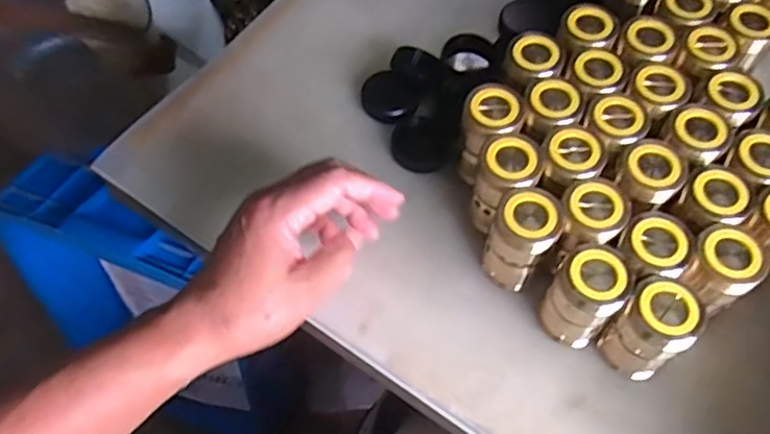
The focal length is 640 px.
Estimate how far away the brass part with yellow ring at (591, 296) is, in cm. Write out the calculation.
Edges: (621, 253), (546, 331)
Physical span ≈ 6.7 cm
Span in the image = √((621 - 546)² + (331 - 253)²) = 108 px
Distance from the camera = focal length × physical span / span in the image = 640 × 6.7 / 108 = 39.7 cm
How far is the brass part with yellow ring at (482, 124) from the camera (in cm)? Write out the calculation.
Edges: (524, 101), (459, 172)
Physical span ≈ 6.7 cm
Span in the image = √((524 - 459)² + (172 - 101)²) = 96 px
Distance from the camera = focal length × physical span / span in the image = 640 × 6.7 / 96 = 44.7 cm
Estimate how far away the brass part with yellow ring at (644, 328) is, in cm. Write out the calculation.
Edges: (686, 286), (621, 372)
Physical span ≈ 6.5 cm
Span in the image = √((686 - 621)² + (372 - 286)²) = 108 px
Distance from the camera = focal length × physical span / span in the image = 640 × 6.5 / 108 = 38.5 cm
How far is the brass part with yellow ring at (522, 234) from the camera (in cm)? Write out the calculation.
Edges: (548, 193), (491, 278)
Physical span ≈ 6.7 cm
Span in the image = √((548 - 491)² + (278 - 193)²) = 102 px
Distance from the camera = focal length × physical span / span in the image = 640 × 6.7 / 102 = 42.0 cm
